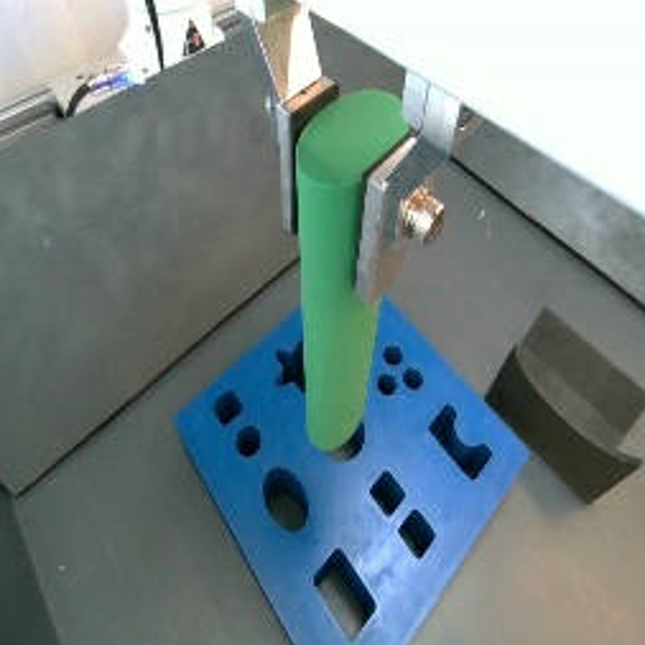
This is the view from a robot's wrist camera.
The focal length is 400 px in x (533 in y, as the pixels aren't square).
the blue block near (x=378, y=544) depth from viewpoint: 0.317 m.
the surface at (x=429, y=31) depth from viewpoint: 0.077 m.
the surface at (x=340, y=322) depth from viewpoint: 0.162 m.
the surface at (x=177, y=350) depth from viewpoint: 0.437 m.
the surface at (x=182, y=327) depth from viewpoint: 0.438 m.
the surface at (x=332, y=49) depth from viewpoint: 0.521 m.
